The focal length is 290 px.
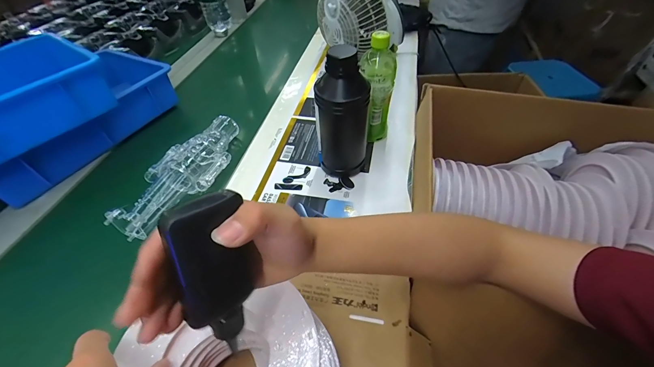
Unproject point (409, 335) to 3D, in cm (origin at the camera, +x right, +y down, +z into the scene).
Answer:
(10.5, 19.2, 36.6)

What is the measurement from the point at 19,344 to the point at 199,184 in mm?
379

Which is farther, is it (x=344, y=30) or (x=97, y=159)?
(x=344, y=30)

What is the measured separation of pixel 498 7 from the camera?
93.1cm

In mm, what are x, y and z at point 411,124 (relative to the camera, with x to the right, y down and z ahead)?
(185, -131, 636)

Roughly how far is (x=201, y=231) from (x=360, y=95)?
324 millimetres

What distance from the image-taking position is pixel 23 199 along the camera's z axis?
0.520 metres

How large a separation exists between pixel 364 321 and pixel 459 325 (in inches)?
4.98

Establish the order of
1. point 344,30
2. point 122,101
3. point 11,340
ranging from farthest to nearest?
1. point 344,30
2. point 122,101
3. point 11,340

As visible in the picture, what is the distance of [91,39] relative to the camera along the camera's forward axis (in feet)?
2.786

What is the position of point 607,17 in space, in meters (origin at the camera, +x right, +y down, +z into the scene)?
(1.426, -0.845, 1.472)

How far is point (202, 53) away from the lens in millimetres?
941

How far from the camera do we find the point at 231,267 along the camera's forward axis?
0.694 ft

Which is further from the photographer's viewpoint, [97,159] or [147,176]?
[97,159]

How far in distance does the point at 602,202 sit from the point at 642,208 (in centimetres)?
4.6

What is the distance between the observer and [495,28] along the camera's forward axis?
36.57 inches

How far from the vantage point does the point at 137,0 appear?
1.066 meters

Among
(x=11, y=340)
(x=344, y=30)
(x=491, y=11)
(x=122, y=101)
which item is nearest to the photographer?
(x=11, y=340)

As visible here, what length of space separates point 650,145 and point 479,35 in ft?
2.085

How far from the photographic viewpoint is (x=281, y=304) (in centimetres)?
30.8

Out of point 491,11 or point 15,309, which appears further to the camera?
point 491,11

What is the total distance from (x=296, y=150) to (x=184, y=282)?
436 mm

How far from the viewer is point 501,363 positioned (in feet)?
1.253
